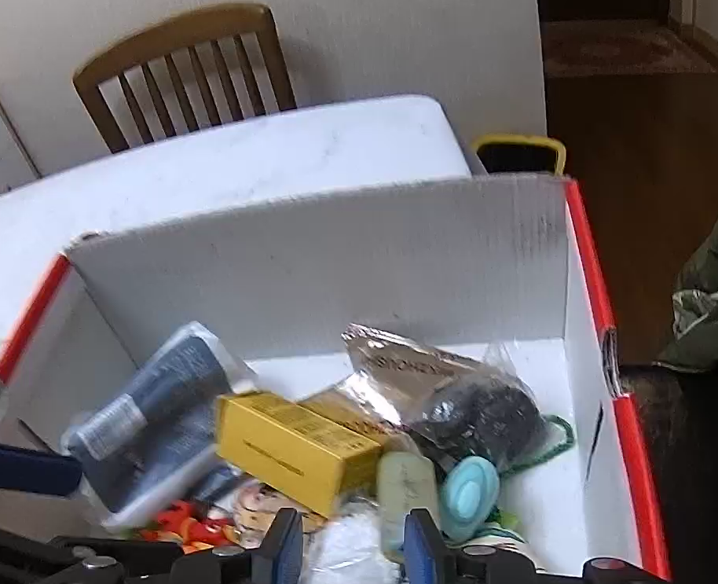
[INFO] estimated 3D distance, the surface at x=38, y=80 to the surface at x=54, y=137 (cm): 16.7
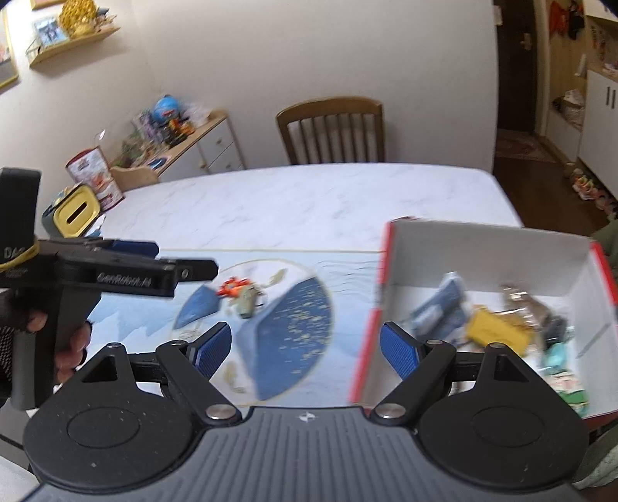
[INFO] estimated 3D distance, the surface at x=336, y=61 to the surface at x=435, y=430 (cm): 129.8
